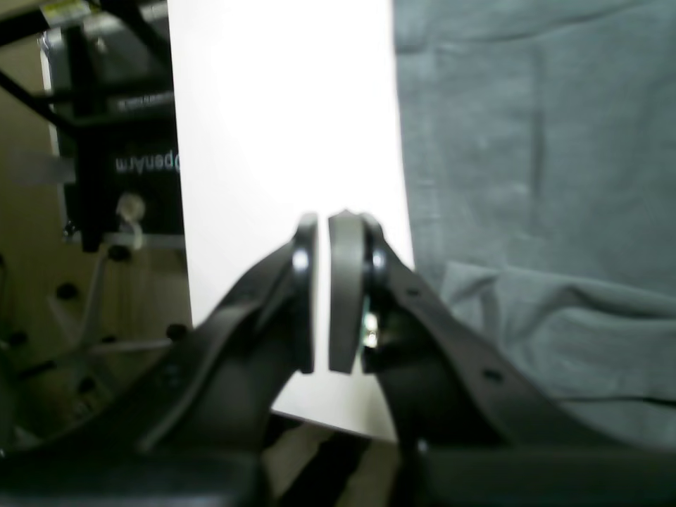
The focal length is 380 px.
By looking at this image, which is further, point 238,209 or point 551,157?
point 238,209

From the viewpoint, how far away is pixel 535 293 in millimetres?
191

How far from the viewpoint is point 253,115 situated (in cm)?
25.0

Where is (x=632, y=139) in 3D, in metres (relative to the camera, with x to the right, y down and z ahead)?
(0.128, -0.050, 0.166)

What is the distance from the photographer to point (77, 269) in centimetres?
119.5

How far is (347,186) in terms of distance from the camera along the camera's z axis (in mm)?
226

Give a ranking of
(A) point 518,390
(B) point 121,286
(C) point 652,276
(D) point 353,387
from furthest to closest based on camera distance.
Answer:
1. (B) point 121,286
2. (D) point 353,387
3. (C) point 652,276
4. (A) point 518,390

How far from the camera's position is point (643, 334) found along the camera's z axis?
0.176 m

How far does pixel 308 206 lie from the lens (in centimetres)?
24.1

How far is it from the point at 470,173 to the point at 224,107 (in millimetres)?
170

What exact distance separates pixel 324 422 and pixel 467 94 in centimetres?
22.0

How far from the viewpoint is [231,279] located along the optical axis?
281mm

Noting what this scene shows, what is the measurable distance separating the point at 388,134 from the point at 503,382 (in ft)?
0.562

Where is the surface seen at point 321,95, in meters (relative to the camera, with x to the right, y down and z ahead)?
(-0.010, -0.093, 0.226)

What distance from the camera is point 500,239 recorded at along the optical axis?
7.62 inches

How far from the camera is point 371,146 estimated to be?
21.6 cm

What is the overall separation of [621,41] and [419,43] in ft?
0.285

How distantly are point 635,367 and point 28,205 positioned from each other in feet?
5.348

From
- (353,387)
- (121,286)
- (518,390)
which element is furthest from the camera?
(121,286)

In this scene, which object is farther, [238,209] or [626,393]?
[238,209]

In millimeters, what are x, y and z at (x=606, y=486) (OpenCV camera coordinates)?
(28, 24, 39)

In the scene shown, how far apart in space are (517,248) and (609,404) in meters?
0.086
